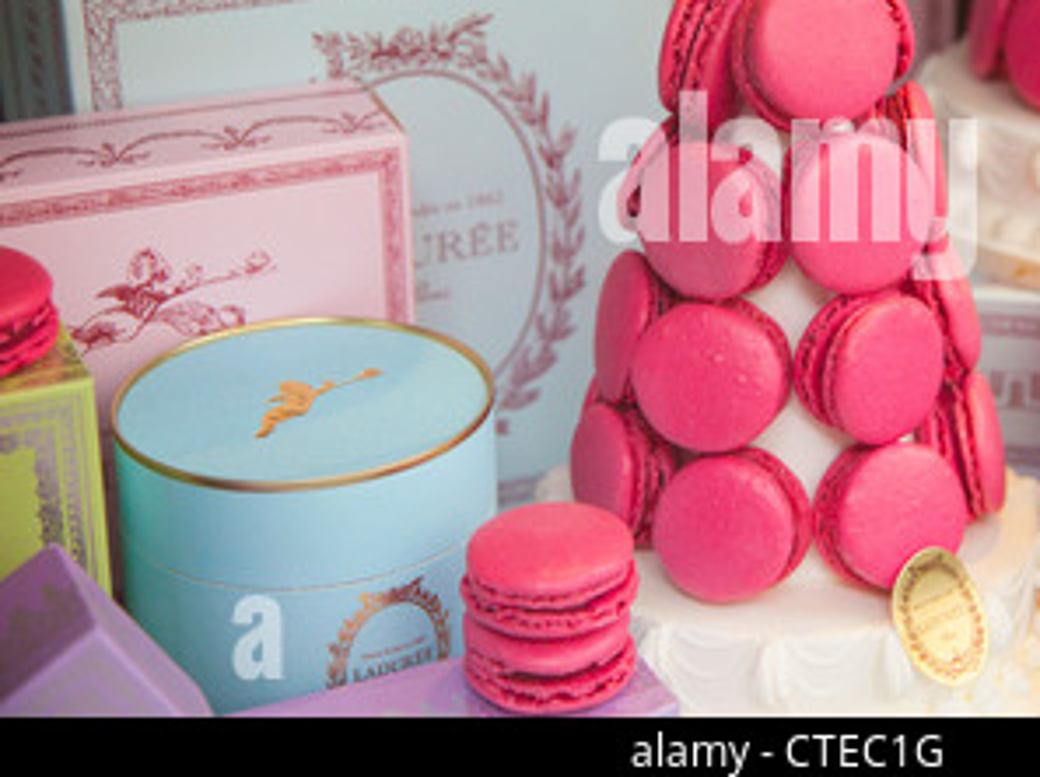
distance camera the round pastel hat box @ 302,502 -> 88.0 centimeters.
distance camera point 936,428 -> 94.4 centimeters.
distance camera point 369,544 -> 89.2 centimeters.
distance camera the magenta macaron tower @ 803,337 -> 91.1 centimeters.
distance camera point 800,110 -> 88.7 centimeters.
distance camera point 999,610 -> 94.0 centimeters.
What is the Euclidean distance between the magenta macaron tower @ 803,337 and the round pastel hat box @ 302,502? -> 14.8 centimeters.
